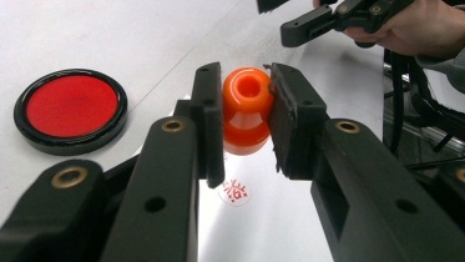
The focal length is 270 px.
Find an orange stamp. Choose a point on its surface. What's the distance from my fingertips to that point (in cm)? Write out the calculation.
Where the fingertips would meet: pixel (238, 100), depth ~ 10.8 cm
Orange stamp: pixel (247, 109), depth ~ 10.0 cm
Forward = object depth - fingertip depth = 10.0 - 10.8 = -0.8 cm
Right of the fingertips ~ 0.3 cm
Down from the fingertips ~ 0.3 cm
Straight-line distance = sqrt(forward**2 + right**2 + down**2) = sqrt((-0.8)**2 + 0.3**2 + 0.3**2) = 0.9 cm
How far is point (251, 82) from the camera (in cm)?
10.4
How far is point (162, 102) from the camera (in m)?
0.22
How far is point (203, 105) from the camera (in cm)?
8.1
